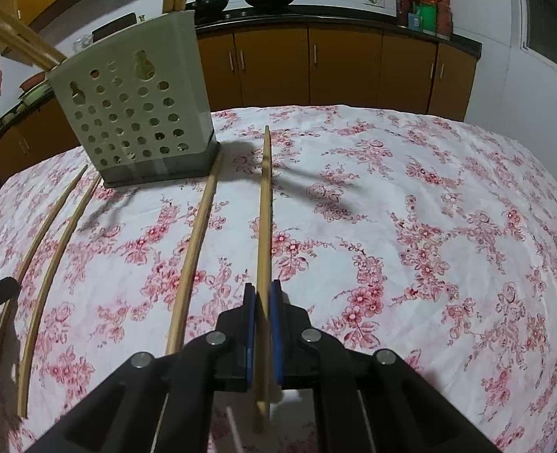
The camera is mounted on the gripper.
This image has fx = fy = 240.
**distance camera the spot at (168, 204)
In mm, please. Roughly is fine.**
Approximately 185 millimeters

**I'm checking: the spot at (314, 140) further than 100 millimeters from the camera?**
Yes

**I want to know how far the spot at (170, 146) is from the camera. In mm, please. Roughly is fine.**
Approximately 184 millimeters

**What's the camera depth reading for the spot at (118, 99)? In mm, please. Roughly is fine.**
Approximately 140 millimeters

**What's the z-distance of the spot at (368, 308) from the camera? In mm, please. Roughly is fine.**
Approximately 123 millimeters

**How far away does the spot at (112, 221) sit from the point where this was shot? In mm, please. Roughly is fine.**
Approximately 176 millimeters

